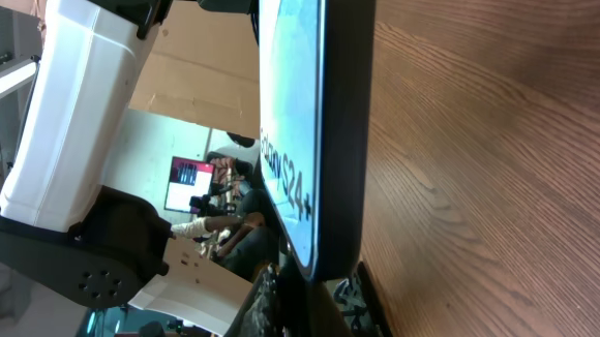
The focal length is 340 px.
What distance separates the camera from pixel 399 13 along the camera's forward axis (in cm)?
63.1

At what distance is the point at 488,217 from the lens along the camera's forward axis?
0.364 meters

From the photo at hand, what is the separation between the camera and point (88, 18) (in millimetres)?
221

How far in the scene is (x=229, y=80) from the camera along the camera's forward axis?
0.763 metres

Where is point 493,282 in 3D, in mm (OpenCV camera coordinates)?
(199, 117, 344)

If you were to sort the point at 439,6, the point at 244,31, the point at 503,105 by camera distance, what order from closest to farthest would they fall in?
the point at 503,105 < the point at 439,6 < the point at 244,31

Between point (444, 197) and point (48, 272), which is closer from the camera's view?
point (48, 272)

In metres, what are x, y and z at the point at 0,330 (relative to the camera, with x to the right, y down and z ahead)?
(-2.695, 1.457, 3.023)

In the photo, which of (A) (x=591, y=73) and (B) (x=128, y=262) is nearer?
(A) (x=591, y=73)

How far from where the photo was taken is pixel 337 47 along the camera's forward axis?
0.165ft

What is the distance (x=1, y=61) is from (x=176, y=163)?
6.327ft

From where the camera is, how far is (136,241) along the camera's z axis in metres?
0.362

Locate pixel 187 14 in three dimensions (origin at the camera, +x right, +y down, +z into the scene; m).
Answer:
(-0.238, -0.326, 0.701)

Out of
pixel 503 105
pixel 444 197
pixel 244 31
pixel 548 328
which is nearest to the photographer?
pixel 548 328

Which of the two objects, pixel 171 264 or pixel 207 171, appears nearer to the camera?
pixel 171 264

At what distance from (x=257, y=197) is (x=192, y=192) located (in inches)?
27.58

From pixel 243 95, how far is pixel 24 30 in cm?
329.2

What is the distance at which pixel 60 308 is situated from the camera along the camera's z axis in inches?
127.77

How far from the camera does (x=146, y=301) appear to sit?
0.377 m

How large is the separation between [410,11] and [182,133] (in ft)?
10.485

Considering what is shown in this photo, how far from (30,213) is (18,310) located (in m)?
3.868

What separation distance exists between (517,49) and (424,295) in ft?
1.030

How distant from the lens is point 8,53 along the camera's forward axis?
9.471 ft
